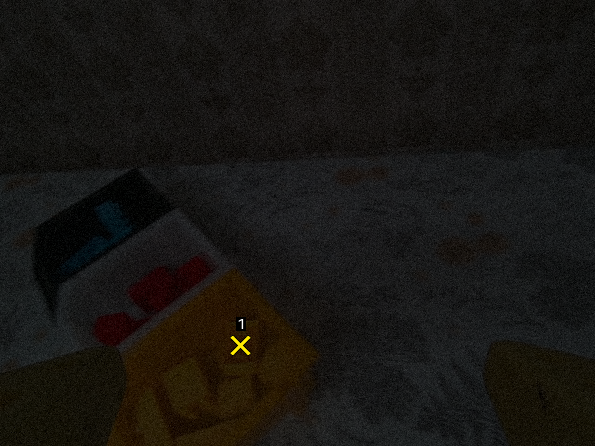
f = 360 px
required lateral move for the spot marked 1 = left
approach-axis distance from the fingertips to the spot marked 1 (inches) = 7.7
